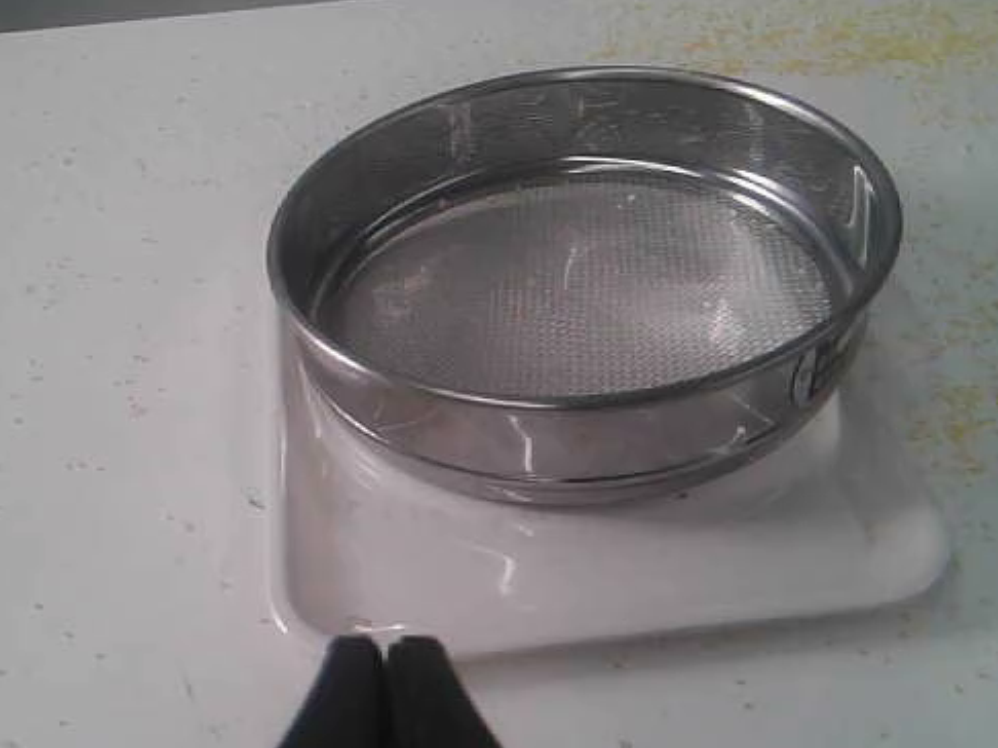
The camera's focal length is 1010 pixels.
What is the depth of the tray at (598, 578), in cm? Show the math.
Real span ~ 20.1 cm
Edges: (276, 490), (946, 538)
Span in the image = sqrt((946 - 276)**2 + (538 - 490)**2) = 672 px
Distance = focal length * real span / span in the image = 1010 * 20.1 / 672 = 30.2 cm
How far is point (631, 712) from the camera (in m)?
0.27
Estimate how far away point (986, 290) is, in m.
0.39
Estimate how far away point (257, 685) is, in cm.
28.0
